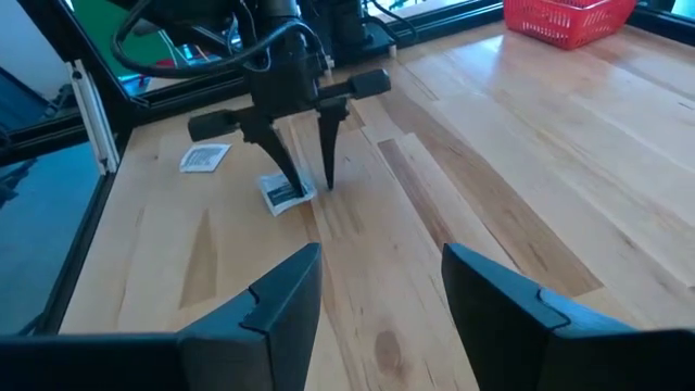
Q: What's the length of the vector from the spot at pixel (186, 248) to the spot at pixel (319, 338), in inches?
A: around 6.5 in
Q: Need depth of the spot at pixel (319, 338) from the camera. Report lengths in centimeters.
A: around 24.4 cm
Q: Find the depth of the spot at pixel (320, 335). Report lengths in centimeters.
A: around 24.6 cm
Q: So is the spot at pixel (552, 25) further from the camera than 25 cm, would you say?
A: yes
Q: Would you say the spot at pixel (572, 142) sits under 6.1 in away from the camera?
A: no
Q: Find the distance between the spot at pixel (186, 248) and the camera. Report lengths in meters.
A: around 0.327 m
